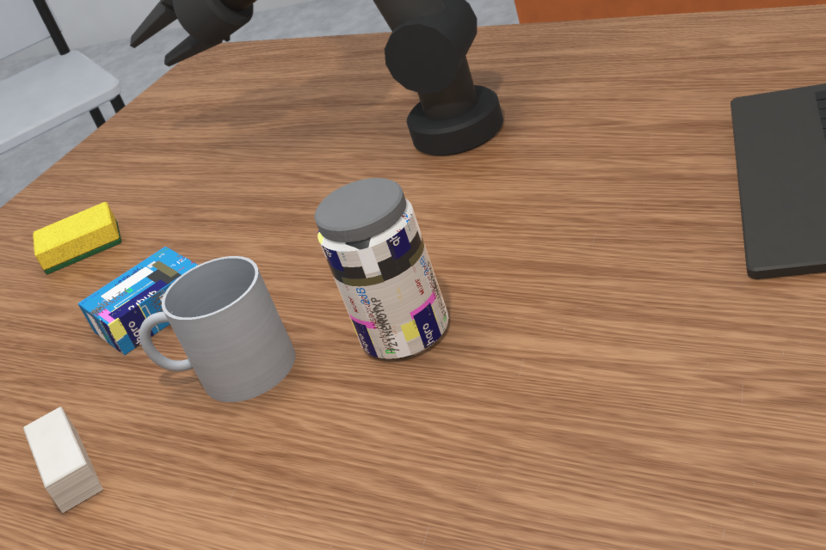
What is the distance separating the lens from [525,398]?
0.84m

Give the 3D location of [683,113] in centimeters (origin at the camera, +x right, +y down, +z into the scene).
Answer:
(28.9, -17.3, 113.1)

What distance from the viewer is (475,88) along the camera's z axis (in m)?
1.24

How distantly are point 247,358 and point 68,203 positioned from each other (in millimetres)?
583

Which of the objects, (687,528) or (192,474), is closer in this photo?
(687,528)

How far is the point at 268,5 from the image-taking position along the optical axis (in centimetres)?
402.3

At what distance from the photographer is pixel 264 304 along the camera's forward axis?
92.3 cm

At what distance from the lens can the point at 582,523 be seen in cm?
72.5

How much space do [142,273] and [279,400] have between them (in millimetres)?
259

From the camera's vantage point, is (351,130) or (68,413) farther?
(351,130)

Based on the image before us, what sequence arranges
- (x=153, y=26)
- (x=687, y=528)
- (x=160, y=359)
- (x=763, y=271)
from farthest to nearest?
(x=153, y=26) → (x=160, y=359) → (x=763, y=271) → (x=687, y=528)

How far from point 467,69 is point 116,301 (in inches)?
17.97

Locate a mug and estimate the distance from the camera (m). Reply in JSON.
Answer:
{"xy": [227, 337], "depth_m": 0.903}

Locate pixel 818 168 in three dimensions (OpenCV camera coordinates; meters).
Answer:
(0.367, -0.096, 0.960)

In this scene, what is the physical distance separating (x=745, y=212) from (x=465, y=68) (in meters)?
0.38

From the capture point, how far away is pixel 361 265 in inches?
34.01

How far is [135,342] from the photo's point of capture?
1.06 meters

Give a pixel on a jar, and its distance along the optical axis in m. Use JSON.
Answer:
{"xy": [381, 268], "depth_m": 0.866}

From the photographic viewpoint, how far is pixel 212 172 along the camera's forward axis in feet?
4.39
